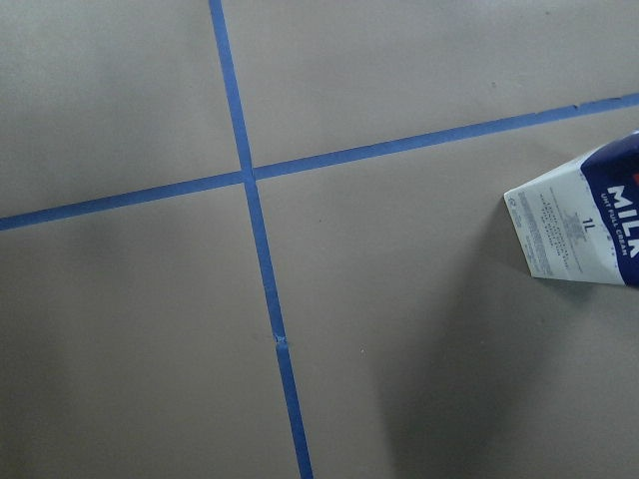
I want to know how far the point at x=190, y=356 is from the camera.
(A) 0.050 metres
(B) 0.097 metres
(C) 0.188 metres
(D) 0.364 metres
D
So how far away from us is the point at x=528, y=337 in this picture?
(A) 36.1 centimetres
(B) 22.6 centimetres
A
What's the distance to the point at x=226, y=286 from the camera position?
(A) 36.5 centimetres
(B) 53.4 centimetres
A
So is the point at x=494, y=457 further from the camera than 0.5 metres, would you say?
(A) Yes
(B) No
B
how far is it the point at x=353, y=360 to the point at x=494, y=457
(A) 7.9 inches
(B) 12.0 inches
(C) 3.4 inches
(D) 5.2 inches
D
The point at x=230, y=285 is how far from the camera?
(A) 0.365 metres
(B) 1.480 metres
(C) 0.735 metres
A
